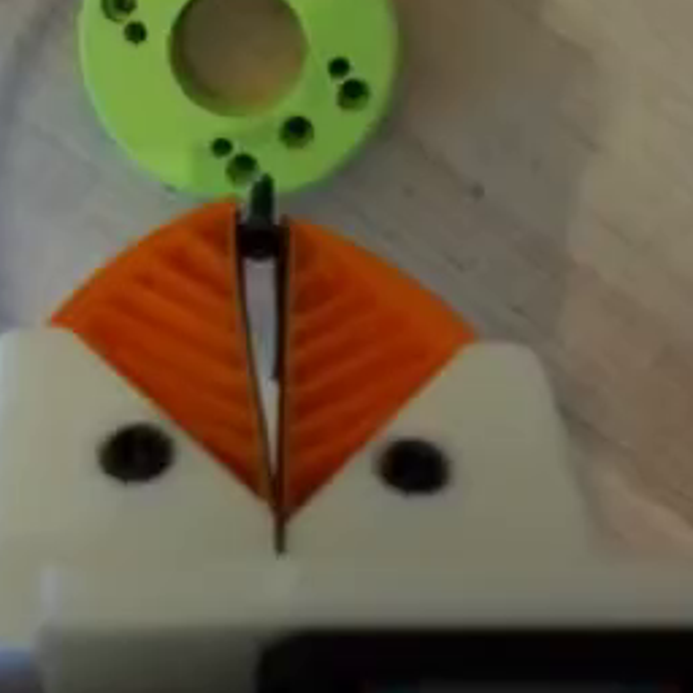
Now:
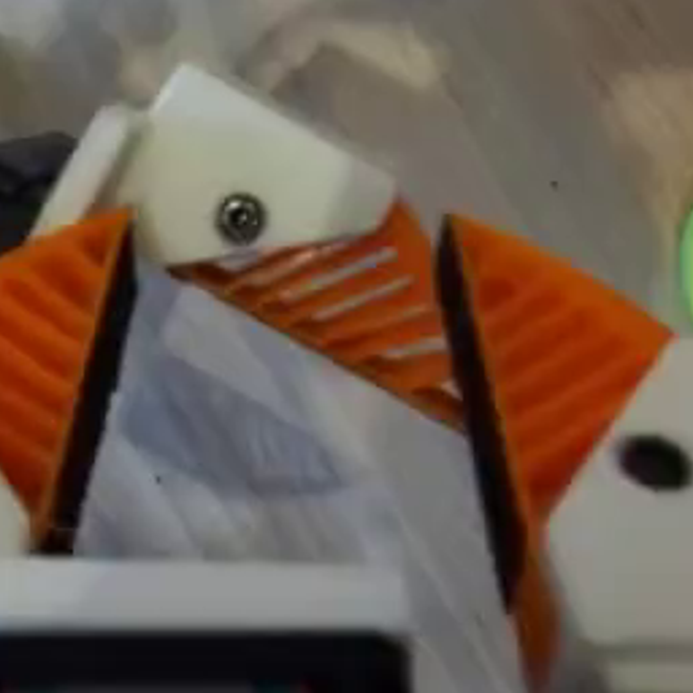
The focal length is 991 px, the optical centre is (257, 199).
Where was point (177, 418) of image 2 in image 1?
out of view
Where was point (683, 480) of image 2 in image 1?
on the gripper
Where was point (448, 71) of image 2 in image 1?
out of view
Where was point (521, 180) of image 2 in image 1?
out of view
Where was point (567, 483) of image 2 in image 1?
on the gripper
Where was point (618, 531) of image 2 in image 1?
on the gripper
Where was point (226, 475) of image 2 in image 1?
out of view
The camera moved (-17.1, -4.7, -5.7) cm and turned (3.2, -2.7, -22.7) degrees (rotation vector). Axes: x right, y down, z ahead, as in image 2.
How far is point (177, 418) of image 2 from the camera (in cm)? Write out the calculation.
Match in image 1: out of view, so can't triangulate
Depth ~ 40.6 cm
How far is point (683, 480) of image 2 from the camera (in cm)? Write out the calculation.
Match in image 1: it moves with the camera, so can't triangulate
Depth ~ 10.7 cm
